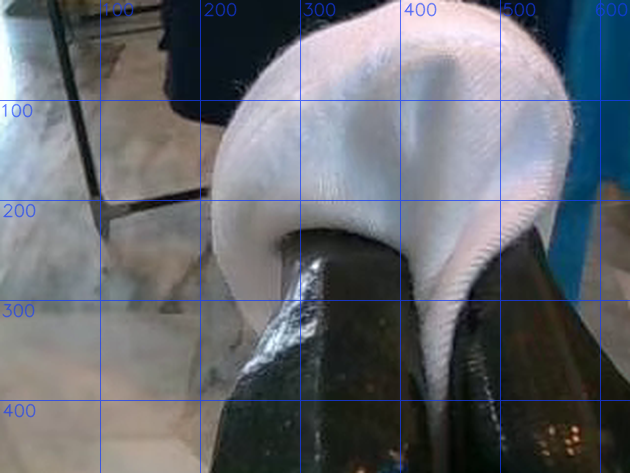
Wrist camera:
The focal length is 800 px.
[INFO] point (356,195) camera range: 7.7 centimeters.
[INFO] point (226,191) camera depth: 9.2 centimeters.
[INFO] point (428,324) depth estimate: 7.2 centimeters.
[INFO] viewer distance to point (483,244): 7.4 centimeters.
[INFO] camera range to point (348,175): 7.7 centimeters.
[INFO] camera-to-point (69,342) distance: 108.9 centimeters.
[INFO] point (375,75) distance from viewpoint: 7.3 centimeters.
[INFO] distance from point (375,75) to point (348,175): 1.0 centimeters.
